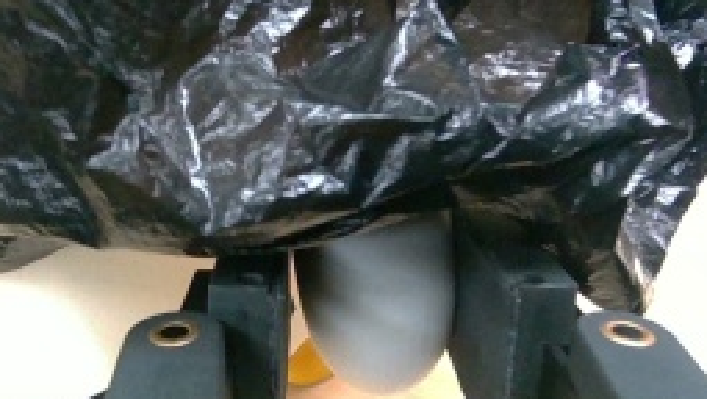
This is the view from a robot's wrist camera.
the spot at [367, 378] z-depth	3.8 inches
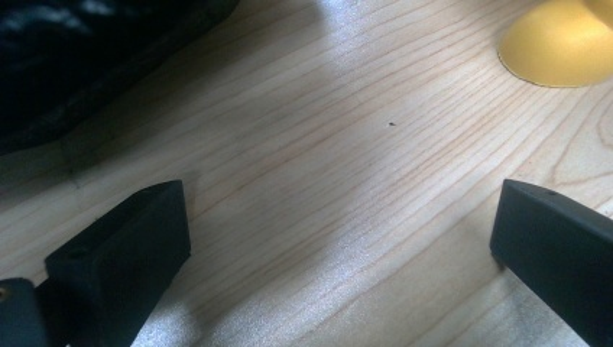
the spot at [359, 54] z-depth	5.3 inches
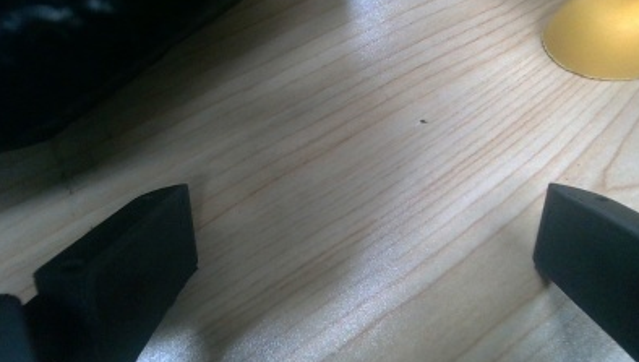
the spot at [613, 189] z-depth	4.2 inches
